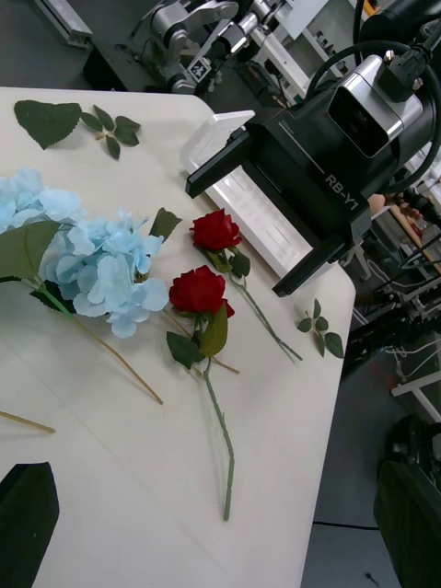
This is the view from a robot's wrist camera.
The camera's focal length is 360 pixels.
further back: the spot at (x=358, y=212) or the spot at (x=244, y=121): The spot at (x=244, y=121)
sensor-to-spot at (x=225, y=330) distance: 49.9 centimeters
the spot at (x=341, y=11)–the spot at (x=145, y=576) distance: 612.7 centimeters
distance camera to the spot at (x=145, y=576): 30.8 centimeters
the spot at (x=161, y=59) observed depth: 207.8 centimeters
